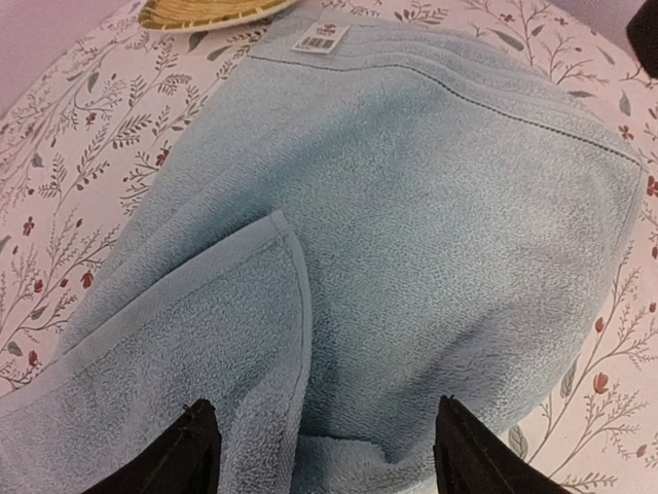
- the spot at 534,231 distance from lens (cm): 16.6
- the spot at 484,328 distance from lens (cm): 15.1
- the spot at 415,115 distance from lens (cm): 20.1
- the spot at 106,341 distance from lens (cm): 17.4
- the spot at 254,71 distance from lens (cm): 23.5
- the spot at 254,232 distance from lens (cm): 17.2
